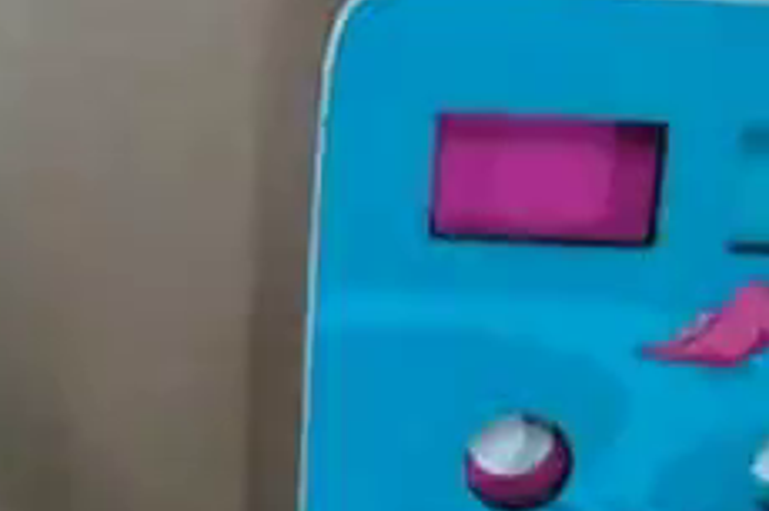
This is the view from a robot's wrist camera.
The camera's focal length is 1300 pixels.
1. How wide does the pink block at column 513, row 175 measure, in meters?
0.013 metres.
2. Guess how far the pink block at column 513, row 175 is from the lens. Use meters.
0.136 metres.
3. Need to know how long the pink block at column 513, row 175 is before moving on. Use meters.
0.023 metres.
